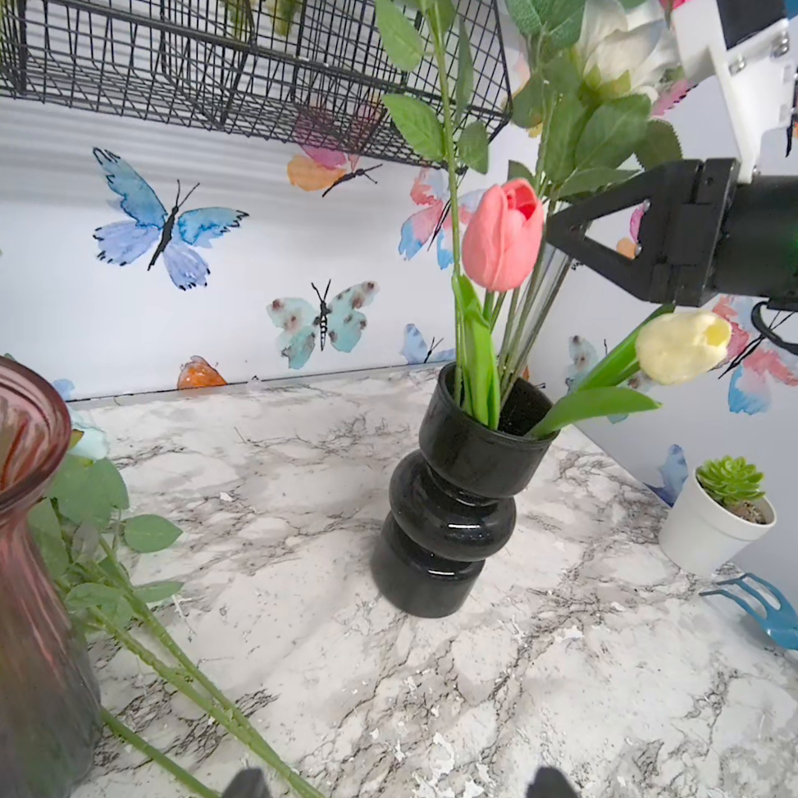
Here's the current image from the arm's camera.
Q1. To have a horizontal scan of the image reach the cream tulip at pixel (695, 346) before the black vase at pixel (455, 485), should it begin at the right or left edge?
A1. Right.

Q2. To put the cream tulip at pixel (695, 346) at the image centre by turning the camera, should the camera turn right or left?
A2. Right.

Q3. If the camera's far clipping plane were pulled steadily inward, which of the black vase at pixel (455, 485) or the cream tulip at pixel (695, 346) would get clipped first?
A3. The black vase.

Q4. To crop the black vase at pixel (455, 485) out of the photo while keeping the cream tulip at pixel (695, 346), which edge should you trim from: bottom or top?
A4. Bottom.

